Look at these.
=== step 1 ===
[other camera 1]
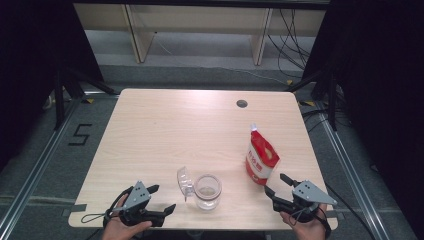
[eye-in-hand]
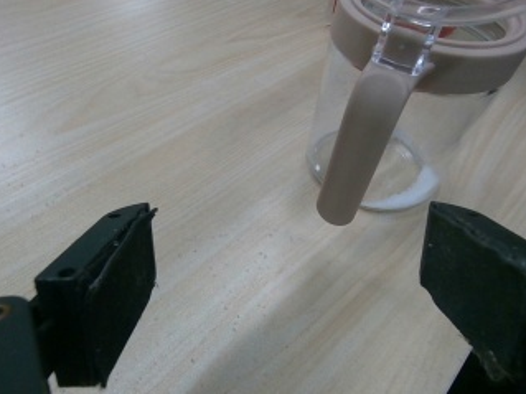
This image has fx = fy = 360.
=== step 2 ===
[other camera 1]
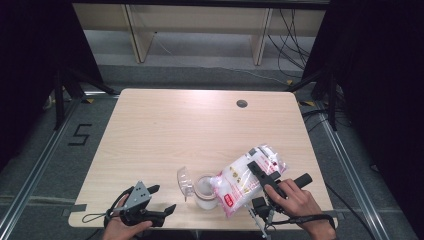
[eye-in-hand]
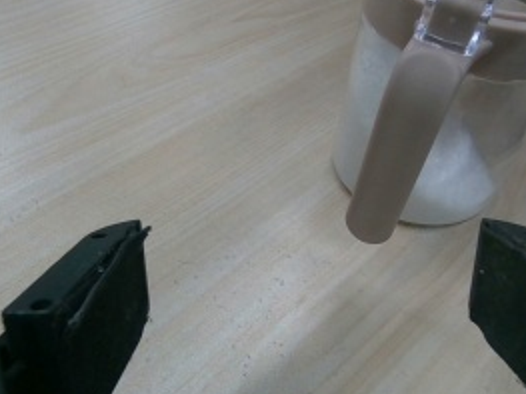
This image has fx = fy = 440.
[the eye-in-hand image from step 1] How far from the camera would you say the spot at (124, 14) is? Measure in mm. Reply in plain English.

Close to 319 millimeters.

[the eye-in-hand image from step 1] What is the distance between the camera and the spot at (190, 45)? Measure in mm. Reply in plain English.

292 millimeters, roughly.

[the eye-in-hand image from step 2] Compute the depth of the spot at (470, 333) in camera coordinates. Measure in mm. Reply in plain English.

That's 158 millimeters.

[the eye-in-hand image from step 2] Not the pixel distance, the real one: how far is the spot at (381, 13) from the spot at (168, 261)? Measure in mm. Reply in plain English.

I'd say 119 millimeters.

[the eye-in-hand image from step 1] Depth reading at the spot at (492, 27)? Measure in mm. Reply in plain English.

I'd say 152 millimeters.

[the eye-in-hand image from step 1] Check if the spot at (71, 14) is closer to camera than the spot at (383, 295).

nope

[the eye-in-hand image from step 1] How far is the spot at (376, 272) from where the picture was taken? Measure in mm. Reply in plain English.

I'd estimate 173 millimeters.

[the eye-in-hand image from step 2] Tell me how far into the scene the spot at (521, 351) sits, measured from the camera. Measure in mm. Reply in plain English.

The camera is 80 millimeters from the spot at (521, 351).

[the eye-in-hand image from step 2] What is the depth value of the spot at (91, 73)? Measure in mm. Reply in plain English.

It's 255 millimeters away.

